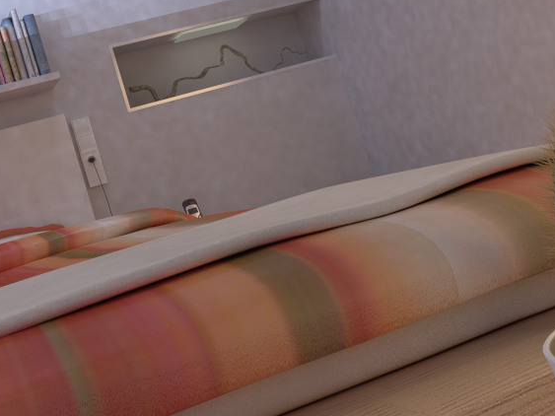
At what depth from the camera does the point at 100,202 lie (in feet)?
11.8

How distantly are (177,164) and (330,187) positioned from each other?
2.50m

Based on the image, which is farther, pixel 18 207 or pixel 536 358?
pixel 18 207

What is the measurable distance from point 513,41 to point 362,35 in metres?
0.95

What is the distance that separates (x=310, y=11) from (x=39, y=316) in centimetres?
355

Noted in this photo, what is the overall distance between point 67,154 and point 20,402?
2.92 metres

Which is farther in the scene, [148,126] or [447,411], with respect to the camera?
[148,126]

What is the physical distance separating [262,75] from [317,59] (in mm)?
284

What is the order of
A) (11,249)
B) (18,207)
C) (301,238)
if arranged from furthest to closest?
1. (18,207)
2. (11,249)
3. (301,238)

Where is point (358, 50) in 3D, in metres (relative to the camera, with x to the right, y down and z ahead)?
(0.35, -0.69, 3.85)

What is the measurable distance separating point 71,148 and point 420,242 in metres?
2.85

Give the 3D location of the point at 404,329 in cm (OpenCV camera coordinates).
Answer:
(11, 11, 79)

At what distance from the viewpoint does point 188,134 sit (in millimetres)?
3750

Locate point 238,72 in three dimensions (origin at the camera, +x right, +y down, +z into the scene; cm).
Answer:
(-19, -65, 417)

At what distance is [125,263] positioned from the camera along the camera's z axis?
917 millimetres

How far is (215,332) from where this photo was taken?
0.69 m

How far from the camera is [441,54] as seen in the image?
10.9 ft

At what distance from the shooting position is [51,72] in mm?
3543

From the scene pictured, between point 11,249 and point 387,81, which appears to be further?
point 387,81

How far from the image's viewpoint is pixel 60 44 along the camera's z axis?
3563 millimetres

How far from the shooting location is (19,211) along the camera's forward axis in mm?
3367

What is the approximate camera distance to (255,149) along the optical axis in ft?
12.7

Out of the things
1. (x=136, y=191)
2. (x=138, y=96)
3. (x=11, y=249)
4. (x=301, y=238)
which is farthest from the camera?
(x=138, y=96)
